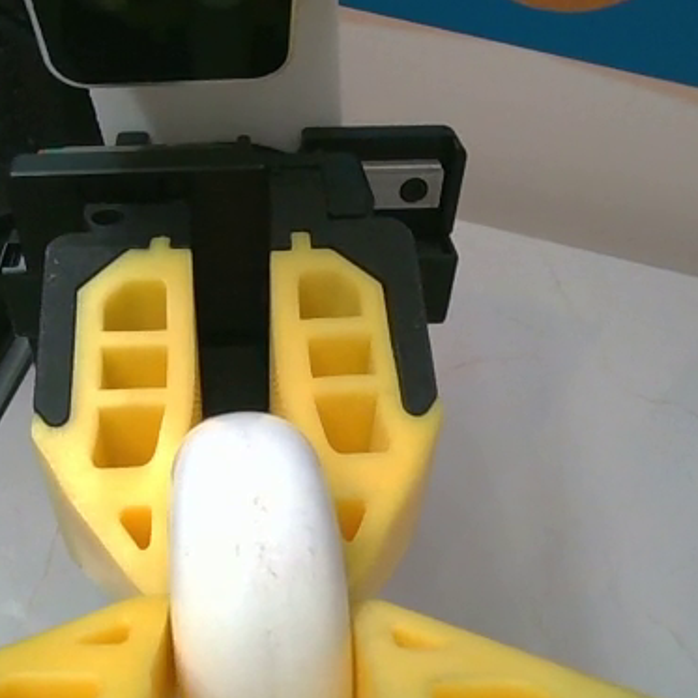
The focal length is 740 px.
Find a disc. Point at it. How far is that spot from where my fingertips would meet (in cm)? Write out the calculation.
Where the fingertips would meet: at (263, 633), depth ≈ 9.4 cm
Disc: at (253, 633), depth ≈ 7.5 cm
Forward = object depth − fingertip depth = 7.5 − 9.4 = -1.9 cm
Right of the fingertips ≈ -0.1 cm
Down from the fingertips ≈ -0.7 cm
Distance = √(forward² + right² + down²) = √((-1.9)² + (-0.1)² + (-0.7)²) = 2.0 cm
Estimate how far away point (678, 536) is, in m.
0.42
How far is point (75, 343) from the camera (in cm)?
12.0
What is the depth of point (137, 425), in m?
0.12
